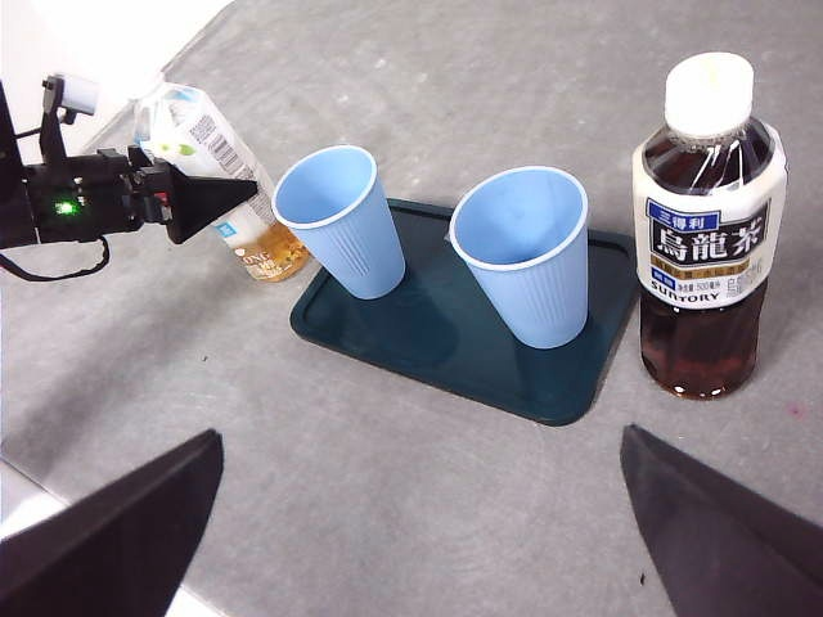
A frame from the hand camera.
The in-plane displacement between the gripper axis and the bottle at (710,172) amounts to 11.4 cm to the right and 3.8 cm up.
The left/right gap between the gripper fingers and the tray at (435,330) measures 1.0 cm to the right.
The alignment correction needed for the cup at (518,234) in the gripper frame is 6.7 cm to the right and 2.7 cm down.
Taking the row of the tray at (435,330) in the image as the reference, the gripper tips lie below it.
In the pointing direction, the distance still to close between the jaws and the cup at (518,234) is 28.9 cm.
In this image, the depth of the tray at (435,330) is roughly 44.9 cm.
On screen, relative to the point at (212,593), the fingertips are higher.
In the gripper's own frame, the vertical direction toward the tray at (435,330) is down.
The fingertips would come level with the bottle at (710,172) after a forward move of 13.1 cm.
